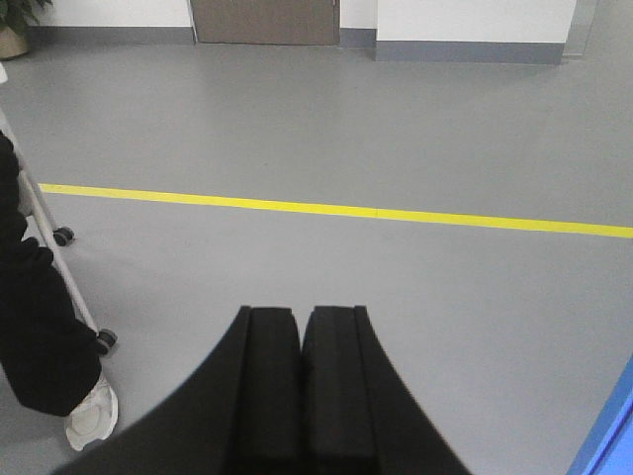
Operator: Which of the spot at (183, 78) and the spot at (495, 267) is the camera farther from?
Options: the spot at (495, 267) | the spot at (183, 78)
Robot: the spot at (183, 78)
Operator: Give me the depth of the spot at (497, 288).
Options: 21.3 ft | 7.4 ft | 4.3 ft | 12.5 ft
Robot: 4.3 ft
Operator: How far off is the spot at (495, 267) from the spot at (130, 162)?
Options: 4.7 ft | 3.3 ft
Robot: 4.7 ft
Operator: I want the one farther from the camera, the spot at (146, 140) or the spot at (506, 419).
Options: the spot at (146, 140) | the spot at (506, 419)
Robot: the spot at (146, 140)
